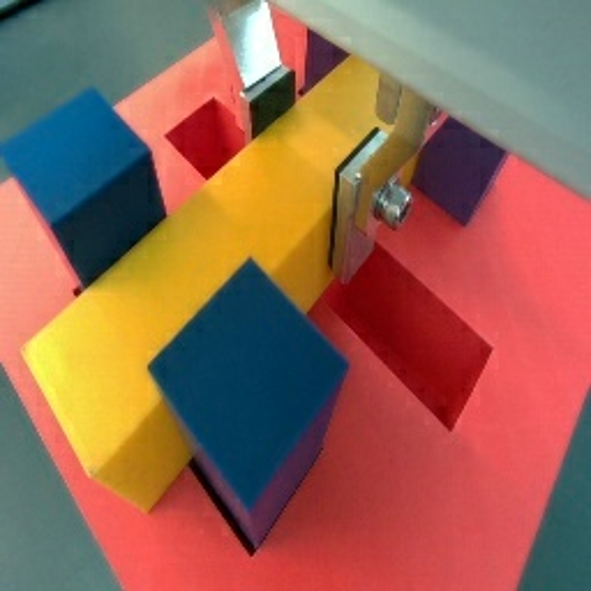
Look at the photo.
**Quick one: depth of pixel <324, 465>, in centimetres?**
Roughly 12.0 centimetres.

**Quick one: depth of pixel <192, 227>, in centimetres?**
Roughly 11.1 centimetres.

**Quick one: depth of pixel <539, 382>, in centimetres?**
Roughly 13.5 centimetres.

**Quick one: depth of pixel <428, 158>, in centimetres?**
Roughly 16.1 centimetres.

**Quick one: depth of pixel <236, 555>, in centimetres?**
Roughly 10.7 centimetres.

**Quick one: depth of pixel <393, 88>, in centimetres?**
Roughly 10.3 centimetres.

